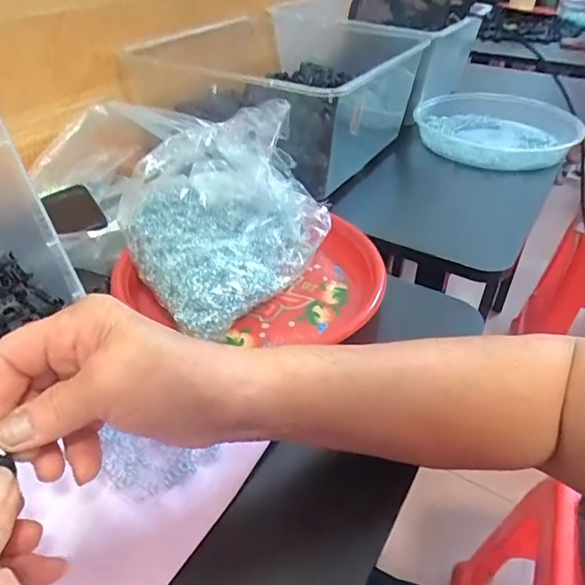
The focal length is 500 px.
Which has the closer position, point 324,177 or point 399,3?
point 324,177

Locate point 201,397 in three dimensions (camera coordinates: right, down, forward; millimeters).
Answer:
(-42, 49, 233)

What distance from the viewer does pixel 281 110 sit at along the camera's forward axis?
1.427 ft

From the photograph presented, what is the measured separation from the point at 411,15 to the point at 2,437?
75.8 cm

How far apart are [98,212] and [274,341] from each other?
0.242 m

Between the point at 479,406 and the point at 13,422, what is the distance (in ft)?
0.811

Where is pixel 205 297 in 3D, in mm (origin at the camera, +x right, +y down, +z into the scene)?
(-70, 4, 405)

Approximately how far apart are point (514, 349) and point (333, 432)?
0.134 metres

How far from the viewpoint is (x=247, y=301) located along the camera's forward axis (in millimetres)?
424

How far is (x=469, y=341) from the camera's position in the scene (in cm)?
31.9

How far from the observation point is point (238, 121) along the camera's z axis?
1.523ft

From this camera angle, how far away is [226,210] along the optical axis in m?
0.498

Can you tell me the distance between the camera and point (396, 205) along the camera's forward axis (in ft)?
2.691

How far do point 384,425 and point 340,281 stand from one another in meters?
0.218

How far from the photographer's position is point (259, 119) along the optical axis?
45.6cm

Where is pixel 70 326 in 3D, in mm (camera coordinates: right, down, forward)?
(-104, 16, 233)

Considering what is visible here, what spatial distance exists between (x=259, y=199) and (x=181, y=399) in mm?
290

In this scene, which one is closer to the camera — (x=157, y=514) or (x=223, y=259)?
(x=157, y=514)

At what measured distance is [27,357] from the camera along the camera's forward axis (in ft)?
0.767

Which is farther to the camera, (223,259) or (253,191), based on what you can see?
(253,191)

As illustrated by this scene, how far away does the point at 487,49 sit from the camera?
116.5 centimetres

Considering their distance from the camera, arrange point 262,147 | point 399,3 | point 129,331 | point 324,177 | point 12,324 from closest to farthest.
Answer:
point 129,331
point 12,324
point 262,147
point 324,177
point 399,3

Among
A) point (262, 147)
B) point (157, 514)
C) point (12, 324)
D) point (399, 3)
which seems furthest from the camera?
point (399, 3)
